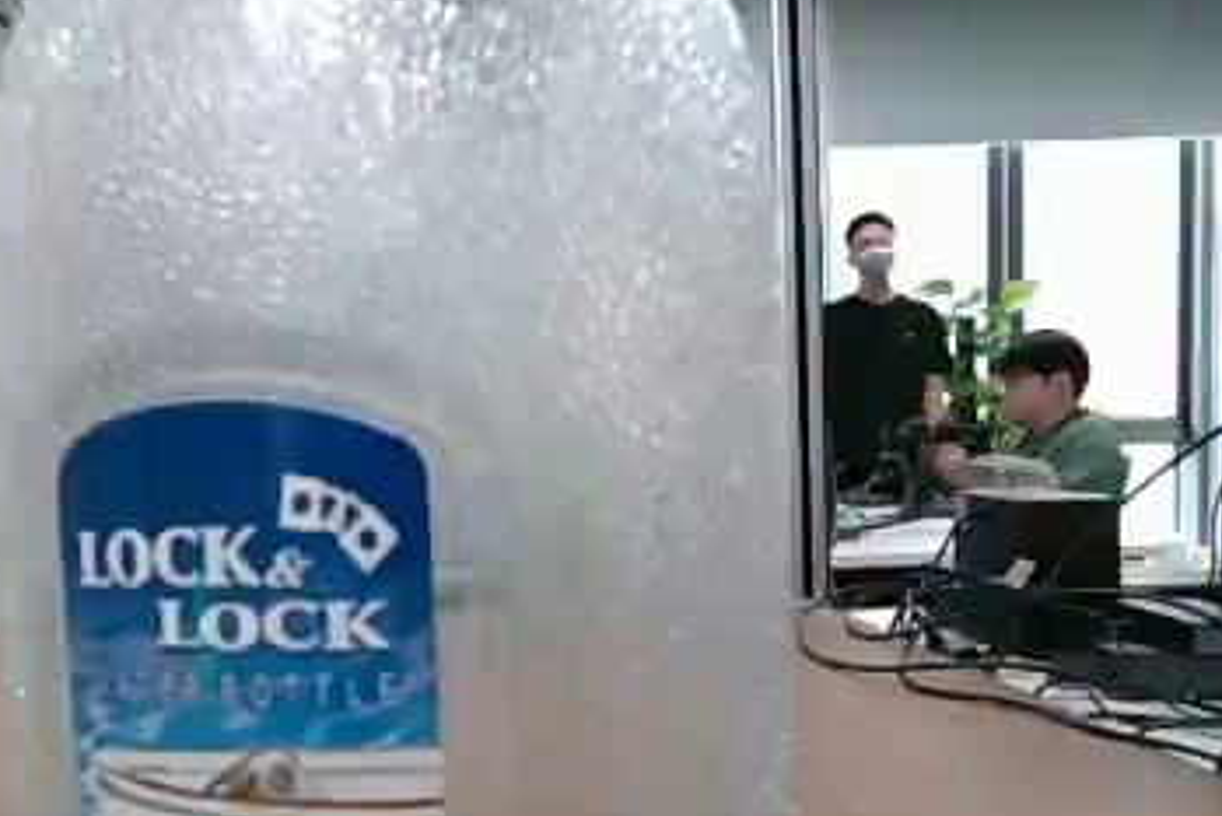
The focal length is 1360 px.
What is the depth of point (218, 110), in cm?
11.6
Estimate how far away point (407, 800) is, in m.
0.12
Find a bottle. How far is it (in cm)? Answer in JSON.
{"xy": [383, 299], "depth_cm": 11.6}
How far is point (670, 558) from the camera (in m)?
0.13
